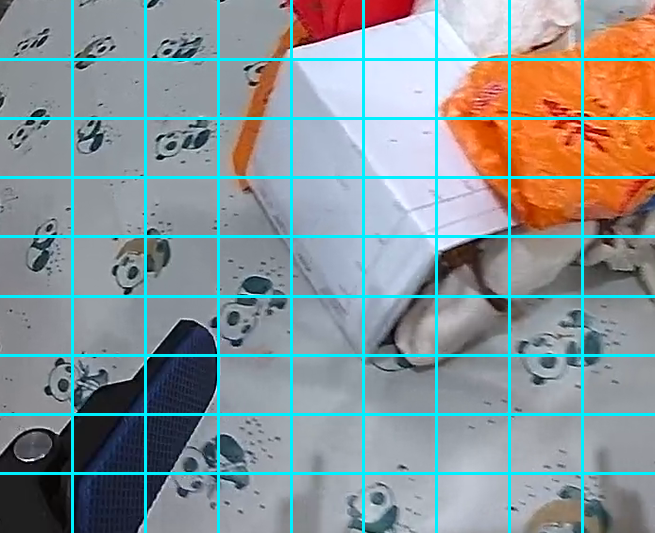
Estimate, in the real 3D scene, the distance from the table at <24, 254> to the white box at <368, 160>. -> around 0.223 m
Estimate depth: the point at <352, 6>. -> around 0.270 m
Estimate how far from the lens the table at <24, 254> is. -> around 0.307 m
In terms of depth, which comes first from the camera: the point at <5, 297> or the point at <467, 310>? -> the point at <467, 310>
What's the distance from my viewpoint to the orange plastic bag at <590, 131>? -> around 0.202 m
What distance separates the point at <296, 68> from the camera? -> around 0.225 m
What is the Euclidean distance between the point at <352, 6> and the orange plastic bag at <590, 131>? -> around 0.138 m
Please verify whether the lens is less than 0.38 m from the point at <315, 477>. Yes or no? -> yes
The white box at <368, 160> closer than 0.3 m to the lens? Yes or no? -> yes
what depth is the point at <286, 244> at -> around 0.275 m
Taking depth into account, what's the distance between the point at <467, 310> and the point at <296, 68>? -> around 0.117 m
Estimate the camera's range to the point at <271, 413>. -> around 0.240 m
